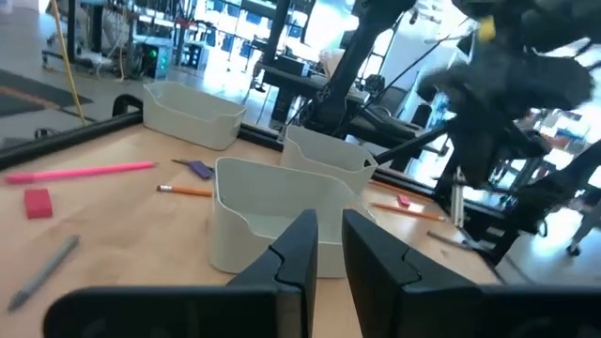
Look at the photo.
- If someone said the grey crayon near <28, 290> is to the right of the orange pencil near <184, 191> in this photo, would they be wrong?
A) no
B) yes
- B
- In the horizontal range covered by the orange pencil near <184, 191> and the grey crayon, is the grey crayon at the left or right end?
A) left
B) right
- A
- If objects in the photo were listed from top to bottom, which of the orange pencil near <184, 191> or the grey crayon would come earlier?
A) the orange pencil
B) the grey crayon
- A
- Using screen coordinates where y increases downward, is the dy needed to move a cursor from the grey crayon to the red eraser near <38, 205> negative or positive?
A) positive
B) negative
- B
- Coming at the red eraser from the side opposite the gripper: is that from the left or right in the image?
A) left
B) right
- A
